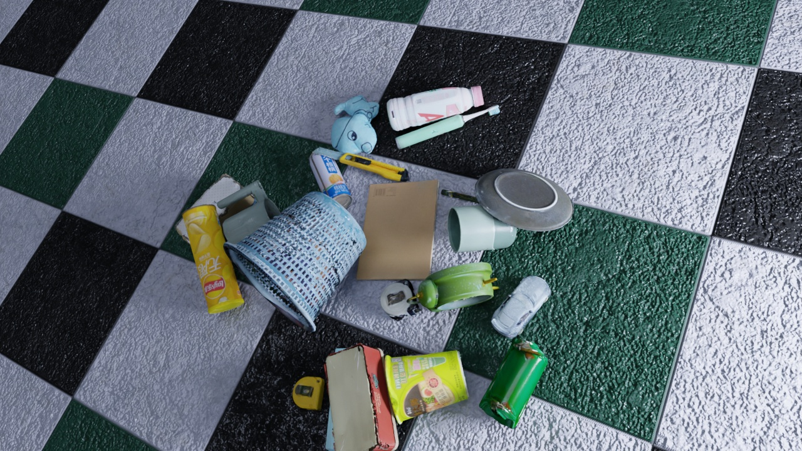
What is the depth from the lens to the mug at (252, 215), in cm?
119.6
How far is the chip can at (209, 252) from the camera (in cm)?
116.2
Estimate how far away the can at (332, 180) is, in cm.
120.7
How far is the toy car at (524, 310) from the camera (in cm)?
98.5
